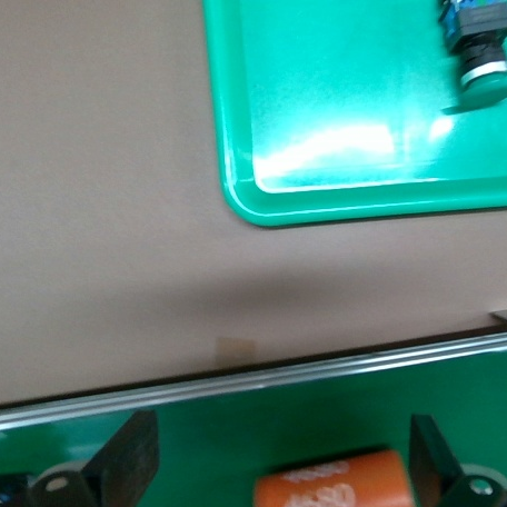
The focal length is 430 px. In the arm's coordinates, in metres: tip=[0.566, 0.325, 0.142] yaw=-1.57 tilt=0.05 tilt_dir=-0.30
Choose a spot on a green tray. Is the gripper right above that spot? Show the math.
Green tray: at (339, 122)
Where the gripper would land: (296, 336)
Offset right in the picture: about 0.032 m
Offset up in the picture: about 0.151 m
Picture right, in the arm's axes = (cos(yaw), sin(yaw)) = (cos(-1.57), sin(-1.57)) = (0.001, -1.000)
Picture up, in the arm's axes = (-sin(yaw), cos(yaw)) = (1.000, 0.001)
Move = offset right * picture right + offset up * picture up = 0.032 * (0.001, -1.000) + 0.151 * (1.000, 0.001) = (0.151, -0.032) m
Goal = tip + move = (0.566, 0.325) + (0.151, -0.032) = (0.717, 0.293) m
Length of the move = sqrt(0.151^2 + (-0.032)^2) = 0.154 m
Lined up (within 0.02 m)? 0.154 >= 0.02, so no
